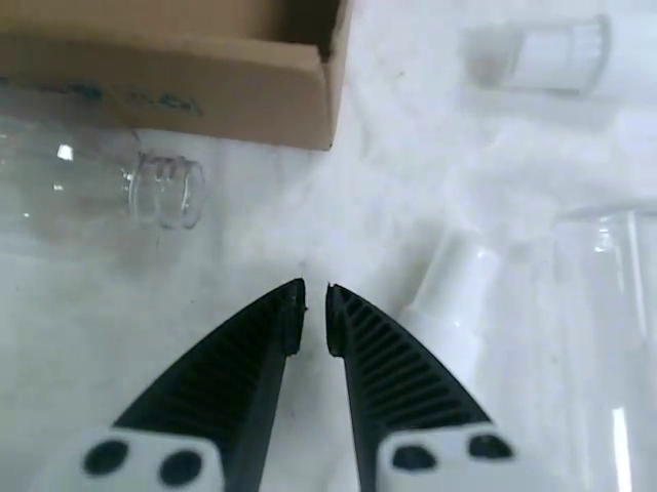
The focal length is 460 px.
### i need the depth for the spot at (468,169)
Use centimeters.
About 14.8 centimeters from the camera.

### Which is farther from the spot the photo was taken from, the uncapped bottle located at (92,185) or the spot at (338,309)?
the uncapped bottle located at (92,185)

### Estimate the real-world distance between the spot at (94,365) and the uncapped bottle located at (92,185). Use centimeters.
Best guess: 5.7 centimeters.

### From the camera, how far is the spot at (94,365) (centimeters)?
It's about 14.1 centimeters away.

### Can you tell how far the spot at (619,118) is from the camera (centimeters)?
I'd estimate 15.0 centimeters.

### Estimate how far from the lens the spot at (566,362) is. Use centimeters.
The camera is 13.7 centimeters from the spot at (566,362).

### How far off is the spot at (619,118) from the spot at (566,362) (centimeters)?
Roughly 8.0 centimeters.

